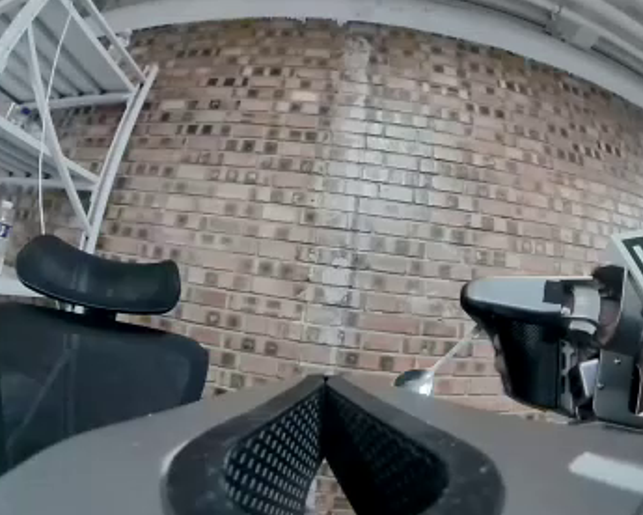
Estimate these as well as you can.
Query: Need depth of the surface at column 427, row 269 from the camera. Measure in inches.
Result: It's roughly 34.0 in from the lens.
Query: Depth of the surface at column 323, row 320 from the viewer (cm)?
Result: The surface at column 323, row 320 sits about 84.5 cm away.
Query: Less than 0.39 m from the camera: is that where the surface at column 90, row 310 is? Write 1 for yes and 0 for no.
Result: 0
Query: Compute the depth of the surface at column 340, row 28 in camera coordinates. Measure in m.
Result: That's 1.010 m.
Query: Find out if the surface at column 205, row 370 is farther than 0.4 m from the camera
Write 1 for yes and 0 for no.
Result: 1
